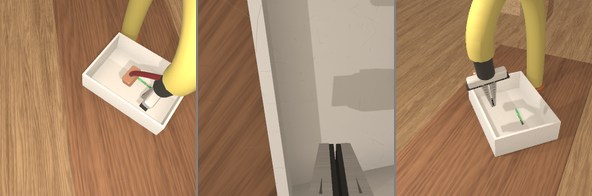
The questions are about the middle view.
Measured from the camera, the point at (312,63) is 20 centimeters away.
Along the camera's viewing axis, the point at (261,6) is 12 centimeters out.
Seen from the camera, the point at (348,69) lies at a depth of 21 centimeters.
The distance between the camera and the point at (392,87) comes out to 22 centimeters.
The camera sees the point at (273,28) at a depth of 19 centimeters.
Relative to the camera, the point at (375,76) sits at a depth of 21 centimeters.
